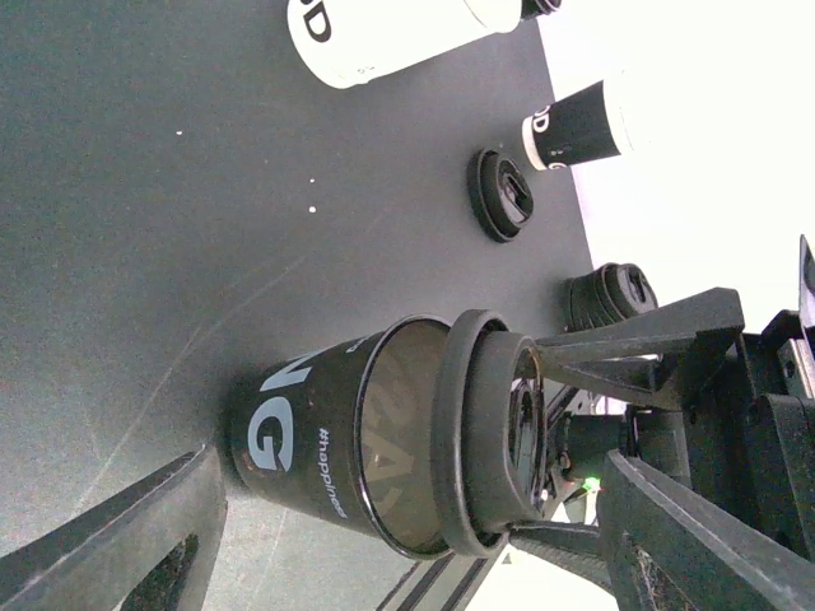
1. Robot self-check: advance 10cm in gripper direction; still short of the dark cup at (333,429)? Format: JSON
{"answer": false}
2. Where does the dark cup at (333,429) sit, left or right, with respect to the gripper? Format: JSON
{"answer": "left"}
